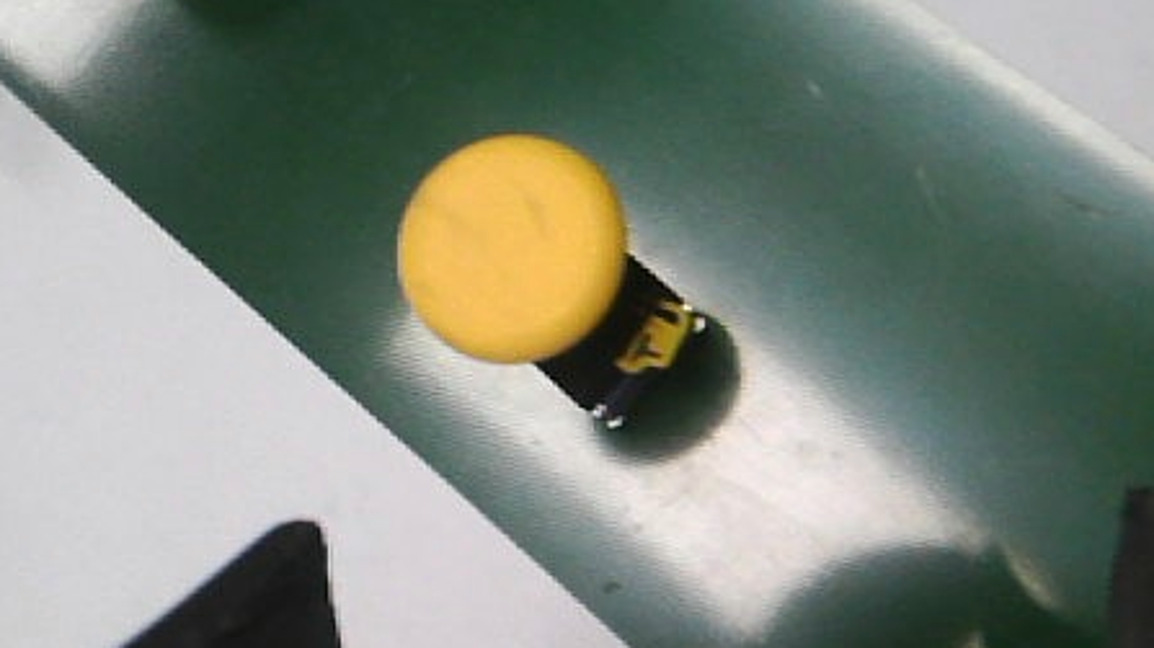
Q1. Planning a pinch grasp: is the yellow button narrower than the 5 centimetres finger gap?
A1. Yes

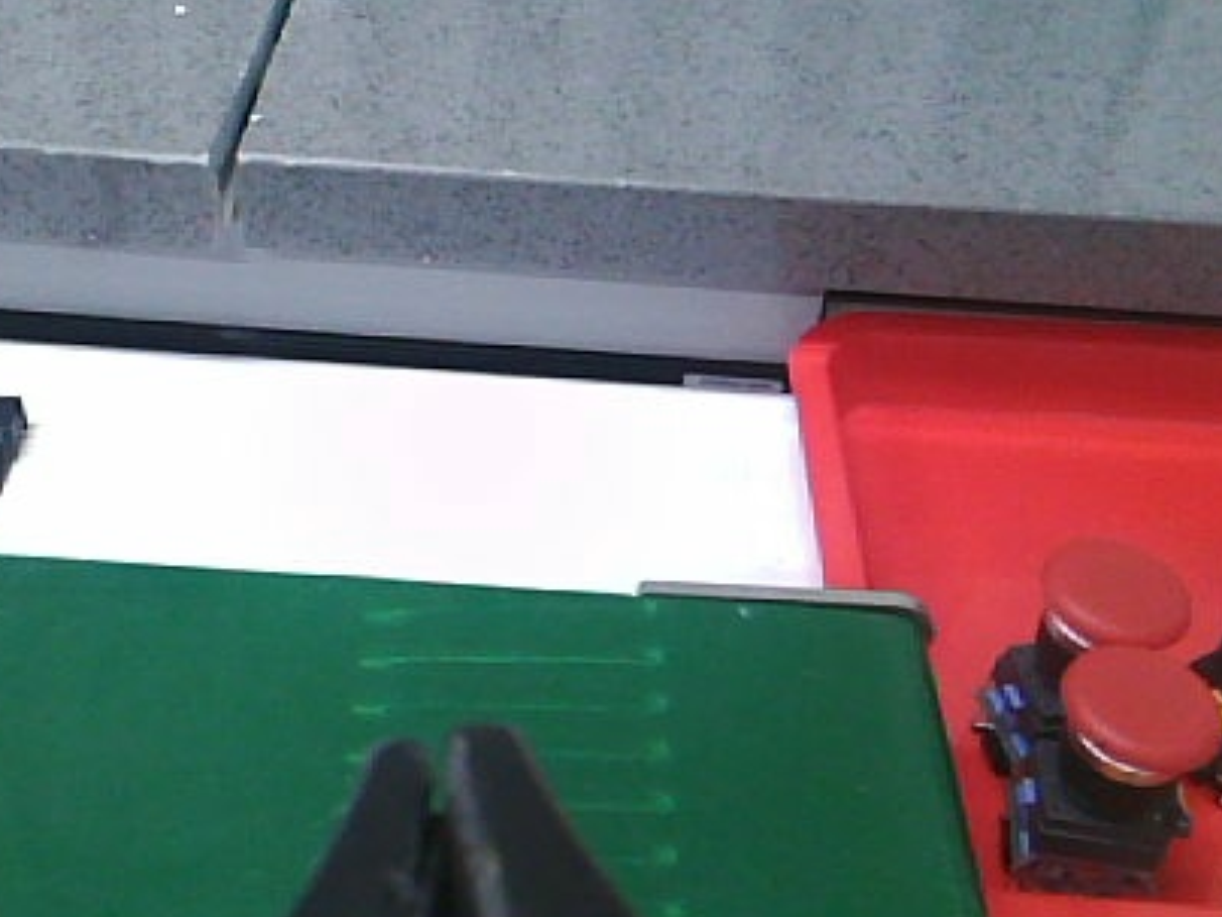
Q2. Planning a pinch grasp: is the red button at (1141, 709) narrower than the 2 centimetres finger gap?
A2. No

